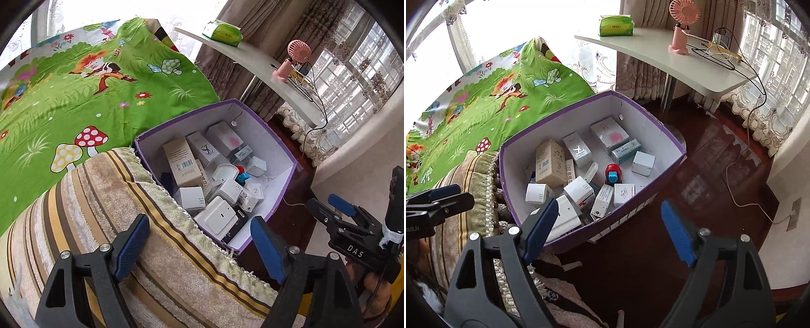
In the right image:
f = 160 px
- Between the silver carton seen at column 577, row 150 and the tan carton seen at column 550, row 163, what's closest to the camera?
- The tan carton.
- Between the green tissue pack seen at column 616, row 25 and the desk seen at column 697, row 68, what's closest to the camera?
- The desk.
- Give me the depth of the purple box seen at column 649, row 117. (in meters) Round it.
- Approximately 0.31 m.
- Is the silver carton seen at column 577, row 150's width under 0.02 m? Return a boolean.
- False
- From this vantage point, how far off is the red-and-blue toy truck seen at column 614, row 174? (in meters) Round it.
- Approximately 0.31 m.
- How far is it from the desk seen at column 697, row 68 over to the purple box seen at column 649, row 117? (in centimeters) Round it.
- Approximately 18 cm.
